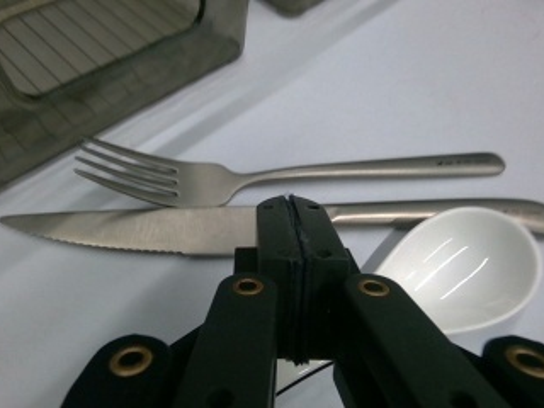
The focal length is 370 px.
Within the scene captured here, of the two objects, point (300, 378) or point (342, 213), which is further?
point (342, 213)

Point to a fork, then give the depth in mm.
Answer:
(235,179), 162 mm

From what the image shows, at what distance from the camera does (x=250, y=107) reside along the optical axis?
187 mm

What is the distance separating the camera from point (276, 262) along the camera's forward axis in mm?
76

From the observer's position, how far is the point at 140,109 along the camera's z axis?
0.173m

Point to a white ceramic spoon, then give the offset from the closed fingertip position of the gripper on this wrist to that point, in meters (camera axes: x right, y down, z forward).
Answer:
(464, 262), offset (0.073, 0.016, 0.037)

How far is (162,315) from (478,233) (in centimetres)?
12.7

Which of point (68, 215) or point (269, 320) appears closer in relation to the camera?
point (269, 320)

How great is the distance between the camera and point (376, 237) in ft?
0.515

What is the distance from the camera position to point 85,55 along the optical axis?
14.2 cm

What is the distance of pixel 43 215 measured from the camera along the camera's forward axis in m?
0.138

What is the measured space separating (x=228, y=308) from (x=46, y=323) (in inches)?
3.66

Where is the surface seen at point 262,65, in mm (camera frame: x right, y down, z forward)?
(-5, -77, 204)

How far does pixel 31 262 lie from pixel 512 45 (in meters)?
0.299

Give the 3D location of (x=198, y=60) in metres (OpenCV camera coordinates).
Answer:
(-0.037, -0.071, 0.180)

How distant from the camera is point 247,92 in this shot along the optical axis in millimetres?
192

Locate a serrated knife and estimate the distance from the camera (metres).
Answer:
(141, 230), 0.141 metres

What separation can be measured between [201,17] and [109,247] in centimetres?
10.7

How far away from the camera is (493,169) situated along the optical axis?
18.6 cm

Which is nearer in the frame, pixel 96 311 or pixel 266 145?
pixel 96 311
